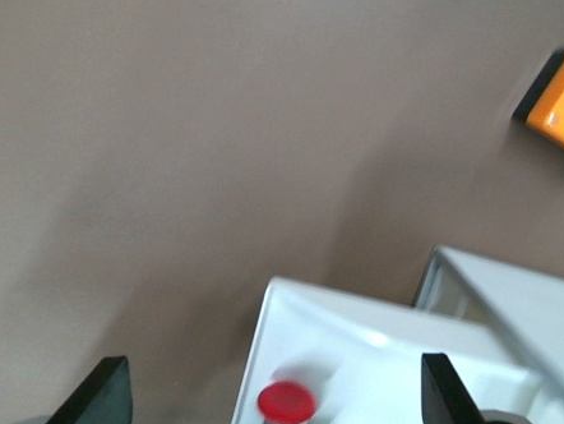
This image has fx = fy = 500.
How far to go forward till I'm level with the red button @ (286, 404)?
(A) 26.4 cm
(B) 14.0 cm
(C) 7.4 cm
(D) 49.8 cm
B
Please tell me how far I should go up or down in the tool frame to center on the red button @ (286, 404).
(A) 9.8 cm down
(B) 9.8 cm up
A
